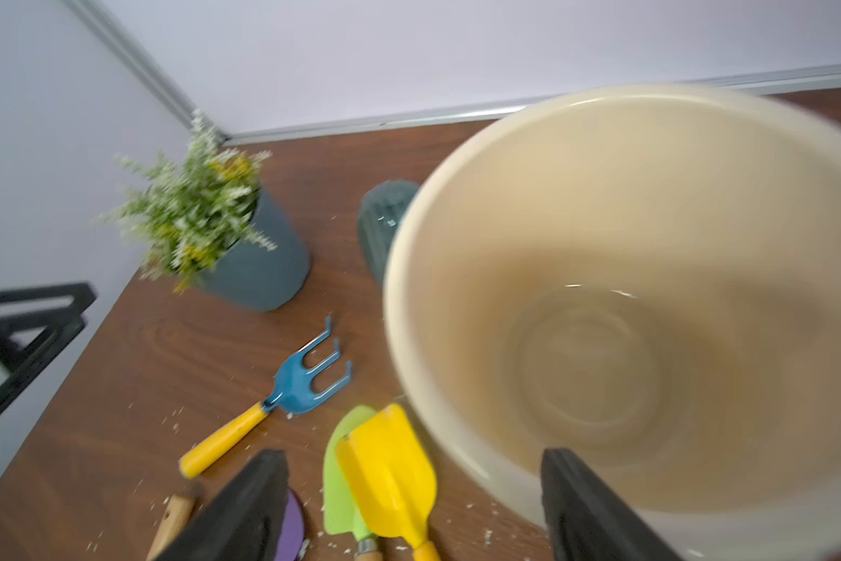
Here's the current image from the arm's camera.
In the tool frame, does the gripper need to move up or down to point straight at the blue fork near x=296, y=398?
down
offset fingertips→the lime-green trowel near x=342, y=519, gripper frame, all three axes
5.2 centimeters left; 24.9 centimeters down; 13.2 centimeters forward
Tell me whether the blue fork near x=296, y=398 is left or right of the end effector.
left
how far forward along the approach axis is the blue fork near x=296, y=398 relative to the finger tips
23.1 centimeters
